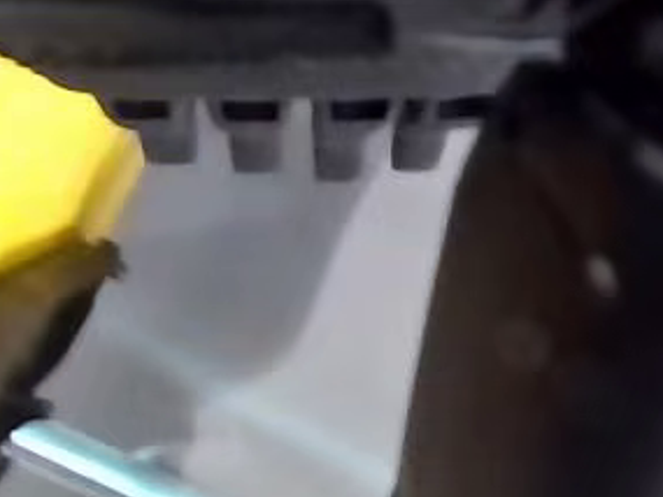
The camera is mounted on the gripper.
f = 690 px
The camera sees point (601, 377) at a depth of 4.8 centimetres.
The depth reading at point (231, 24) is 6.0 centimetres.
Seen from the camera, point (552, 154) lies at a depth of 5.2 centimetres.
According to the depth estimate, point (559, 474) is 5.1 centimetres from the camera.
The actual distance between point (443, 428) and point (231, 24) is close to 4.0 centimetres.
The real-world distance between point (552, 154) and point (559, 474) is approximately 2.3 centimetres.
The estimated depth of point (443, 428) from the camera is 6.2 centimetres.
